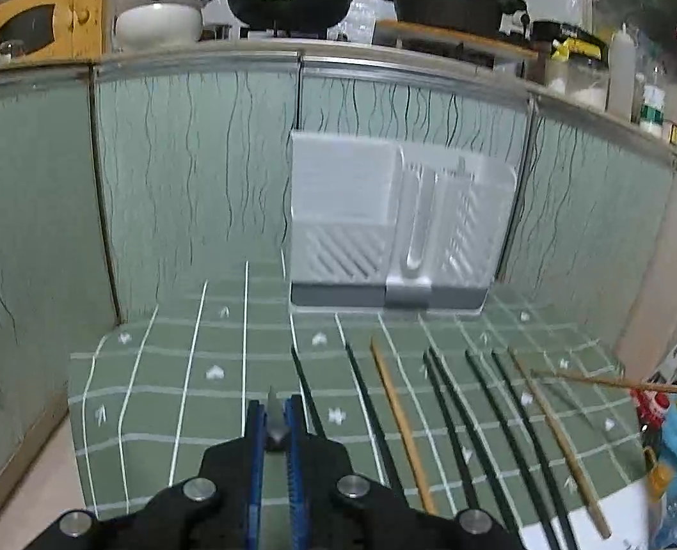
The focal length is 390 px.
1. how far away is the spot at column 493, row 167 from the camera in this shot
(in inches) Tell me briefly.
Somewhere near 17.3 in.
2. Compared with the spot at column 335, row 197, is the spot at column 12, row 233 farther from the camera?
Yep.
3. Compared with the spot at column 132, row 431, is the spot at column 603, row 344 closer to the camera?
Nope.
